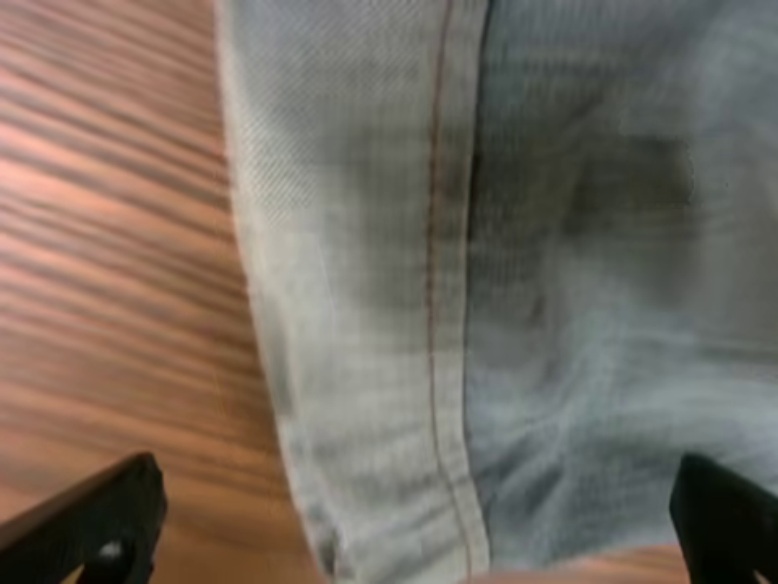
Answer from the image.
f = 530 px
Query: What is the full left/right, up/down, forward/back move of the jaws toward the pale blue denim garment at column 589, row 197?
Result: Should be 1.8 in to the right, 1.3 in up and 2.7 in forward.
